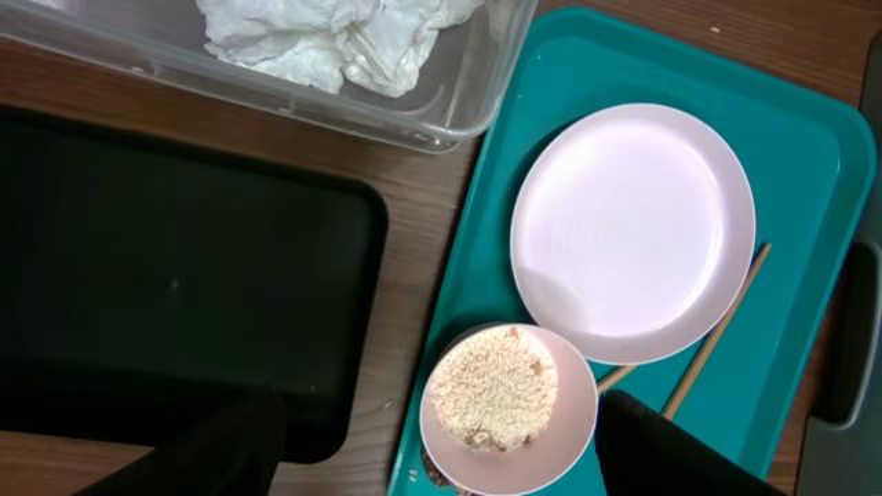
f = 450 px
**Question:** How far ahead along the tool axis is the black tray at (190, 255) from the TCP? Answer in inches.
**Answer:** About 7.6 inches

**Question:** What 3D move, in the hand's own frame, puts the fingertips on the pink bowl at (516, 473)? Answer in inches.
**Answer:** Right: 2.1 inches, then down: 8.2 inches, then forward: 5.6 inches

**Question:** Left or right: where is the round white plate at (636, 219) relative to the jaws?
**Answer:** Right

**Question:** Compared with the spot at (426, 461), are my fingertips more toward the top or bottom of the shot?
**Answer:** Top

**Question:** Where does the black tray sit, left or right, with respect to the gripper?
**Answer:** Left

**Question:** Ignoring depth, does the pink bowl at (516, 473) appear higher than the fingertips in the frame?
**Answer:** No

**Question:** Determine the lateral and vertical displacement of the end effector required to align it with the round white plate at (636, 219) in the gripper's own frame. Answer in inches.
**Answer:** Right: 5.7 inches, then down: 2.2 inches

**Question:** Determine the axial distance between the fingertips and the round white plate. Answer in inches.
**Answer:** About 9.4 inches

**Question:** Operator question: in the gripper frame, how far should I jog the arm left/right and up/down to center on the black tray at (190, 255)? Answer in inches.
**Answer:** Left: 6.6 inches, then down: 2.4 inches

